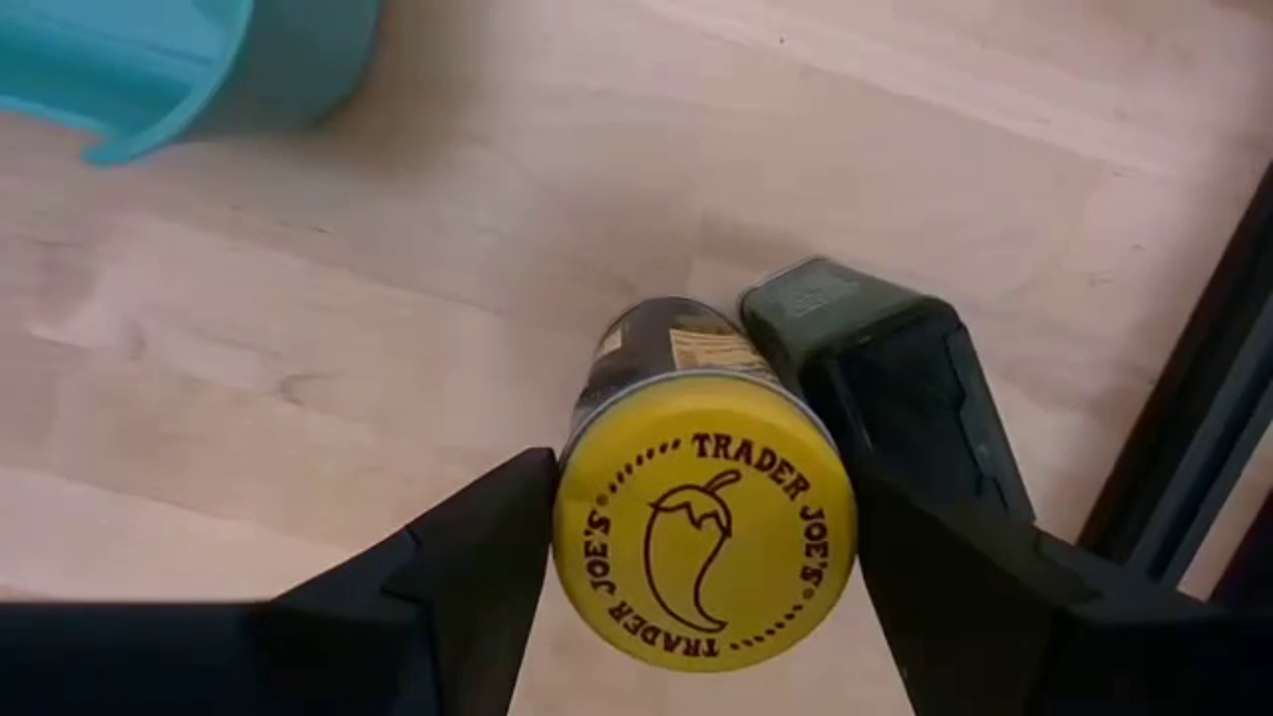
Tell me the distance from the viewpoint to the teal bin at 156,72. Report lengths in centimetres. 17.5 centimetres.
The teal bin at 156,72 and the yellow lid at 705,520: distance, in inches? 7.6 inches.
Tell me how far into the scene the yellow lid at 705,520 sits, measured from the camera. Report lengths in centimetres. 9.4 centimetres.
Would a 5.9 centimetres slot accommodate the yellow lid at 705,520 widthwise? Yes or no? Yes.
